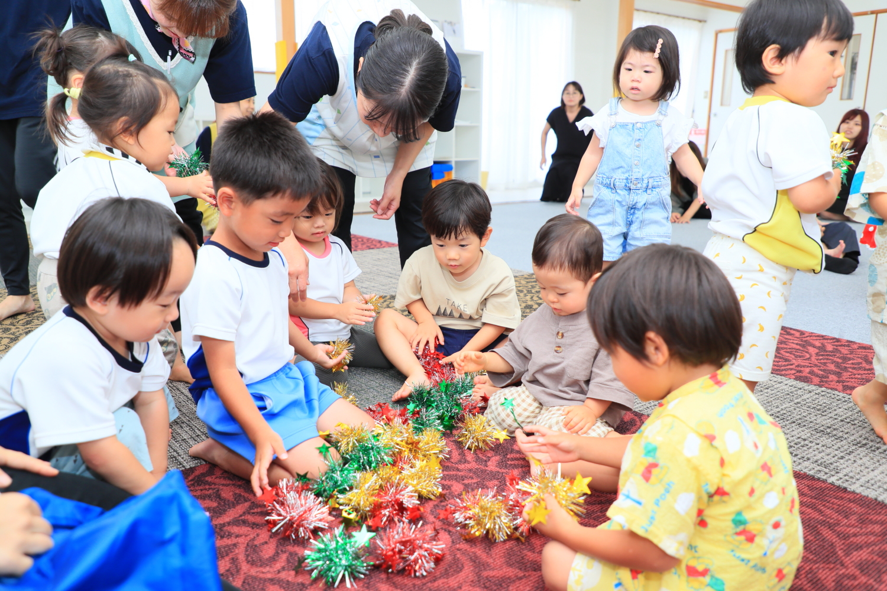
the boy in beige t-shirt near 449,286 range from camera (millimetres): 1774
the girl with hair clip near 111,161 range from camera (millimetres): 1373
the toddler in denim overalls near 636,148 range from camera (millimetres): 2034
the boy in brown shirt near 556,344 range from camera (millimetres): 1500
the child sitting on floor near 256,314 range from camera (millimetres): 1329
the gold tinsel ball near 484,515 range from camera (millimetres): 1163
